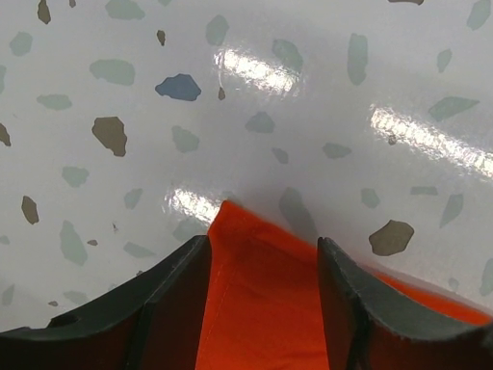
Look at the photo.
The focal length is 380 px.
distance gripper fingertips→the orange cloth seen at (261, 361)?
6.5 centimeters.
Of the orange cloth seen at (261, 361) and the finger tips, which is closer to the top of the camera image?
The finger tips.
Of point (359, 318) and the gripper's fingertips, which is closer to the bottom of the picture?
Point (359, 318).
